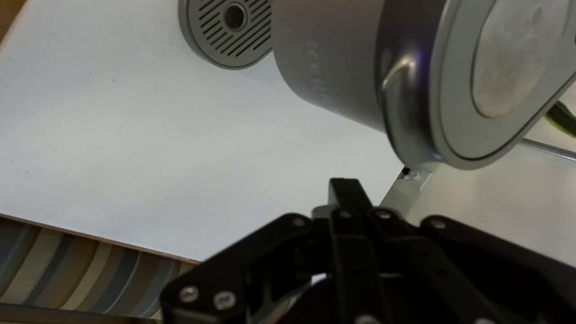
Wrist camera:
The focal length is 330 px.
The lid at column 513, row 72 lies at roughly 5.3 inches from the camera.
Checking the surface at column 488, row 98 against the surface at column 57, row 263, the one with less depth is the surface at column 488, row 98.
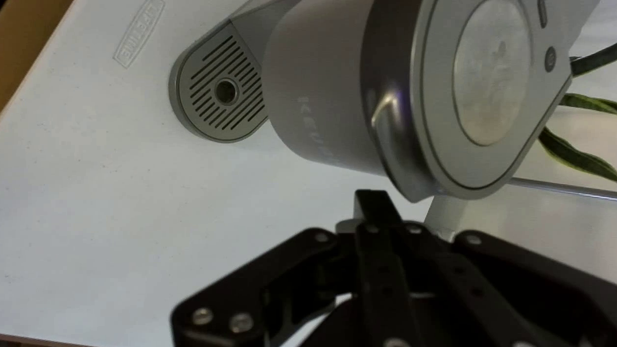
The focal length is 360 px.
The surface at column 34, row 210 lies at roughly 12.7 inches from the camera.
Checking the surface at column 368, row 216 against the surface at column 517, row 140, the one with less depth is the surface at column 368, row 216.
